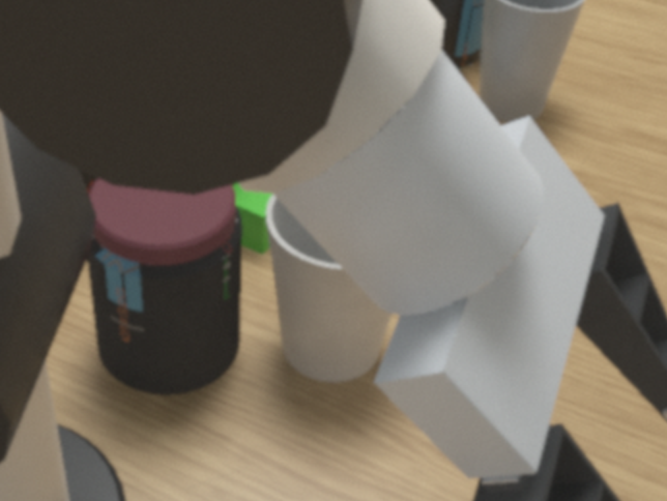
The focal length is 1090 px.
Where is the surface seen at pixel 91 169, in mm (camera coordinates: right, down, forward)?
(-69, -23, 306)

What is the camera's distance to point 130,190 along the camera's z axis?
1.940 feet

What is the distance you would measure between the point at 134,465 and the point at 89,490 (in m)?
0.057

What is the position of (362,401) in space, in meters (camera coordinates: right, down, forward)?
(0.017, 0.090, 0.651)

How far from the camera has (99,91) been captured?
28.7 centimetres

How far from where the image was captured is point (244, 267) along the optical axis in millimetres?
728

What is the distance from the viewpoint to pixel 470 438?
0.357m

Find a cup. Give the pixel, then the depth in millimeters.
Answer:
(526,35), 808 millimeters

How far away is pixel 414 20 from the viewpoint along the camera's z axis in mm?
316

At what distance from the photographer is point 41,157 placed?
0.429 meters

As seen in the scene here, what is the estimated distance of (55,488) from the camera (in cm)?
49.8

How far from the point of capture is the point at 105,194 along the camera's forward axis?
58.7cm
